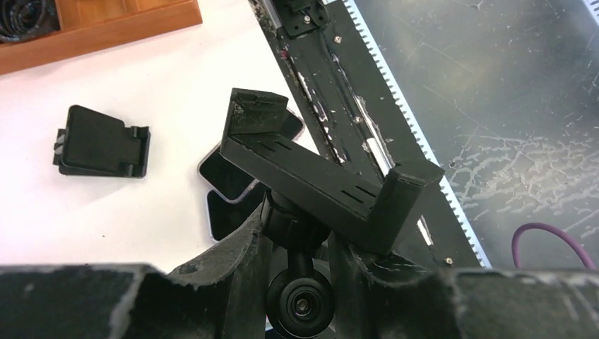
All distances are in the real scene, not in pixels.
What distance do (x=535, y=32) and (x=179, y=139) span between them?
56.3 centimetres

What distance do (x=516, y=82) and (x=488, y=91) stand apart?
47mm

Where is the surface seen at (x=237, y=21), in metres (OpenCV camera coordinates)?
(-0.101, -0.226, 0.460)

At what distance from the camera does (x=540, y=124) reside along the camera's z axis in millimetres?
447

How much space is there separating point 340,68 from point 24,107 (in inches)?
17.85

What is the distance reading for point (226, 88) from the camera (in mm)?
442

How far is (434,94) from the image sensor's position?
0.449m

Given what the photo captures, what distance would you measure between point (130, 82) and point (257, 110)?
418 mm

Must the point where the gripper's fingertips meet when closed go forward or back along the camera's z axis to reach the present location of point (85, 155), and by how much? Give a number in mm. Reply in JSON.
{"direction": "forward", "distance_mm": 191}

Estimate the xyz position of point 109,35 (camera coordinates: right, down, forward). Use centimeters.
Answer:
(-27.3, -18.9, 42.3)

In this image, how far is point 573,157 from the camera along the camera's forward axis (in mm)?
440

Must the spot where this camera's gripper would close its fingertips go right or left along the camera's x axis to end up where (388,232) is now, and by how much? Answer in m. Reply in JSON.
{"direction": "right", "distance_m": 0.024}

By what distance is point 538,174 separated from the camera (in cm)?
43.4

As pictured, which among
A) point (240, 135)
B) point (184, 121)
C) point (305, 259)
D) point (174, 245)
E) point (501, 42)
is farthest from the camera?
point (501, 42)

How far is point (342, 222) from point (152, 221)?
0.391 m

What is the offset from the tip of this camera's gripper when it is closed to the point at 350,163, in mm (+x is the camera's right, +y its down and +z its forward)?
(66, -28, 282)

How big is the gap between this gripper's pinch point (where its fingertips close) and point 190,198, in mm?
308

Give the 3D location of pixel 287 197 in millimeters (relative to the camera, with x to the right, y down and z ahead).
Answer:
(-5, 8, 96)

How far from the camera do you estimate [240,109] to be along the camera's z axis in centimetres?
10.4

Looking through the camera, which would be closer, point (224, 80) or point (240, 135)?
point (240, 135)

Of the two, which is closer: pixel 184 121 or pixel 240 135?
pixel 240 135

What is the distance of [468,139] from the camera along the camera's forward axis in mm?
439

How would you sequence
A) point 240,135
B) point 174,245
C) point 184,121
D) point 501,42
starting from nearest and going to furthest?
point 240,135 < point 174,245 < point 184,121 < point 501,42

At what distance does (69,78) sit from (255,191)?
319 mm

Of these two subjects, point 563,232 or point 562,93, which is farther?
point 562,93

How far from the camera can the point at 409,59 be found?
456 millimetres

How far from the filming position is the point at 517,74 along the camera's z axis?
45.8 centimetres
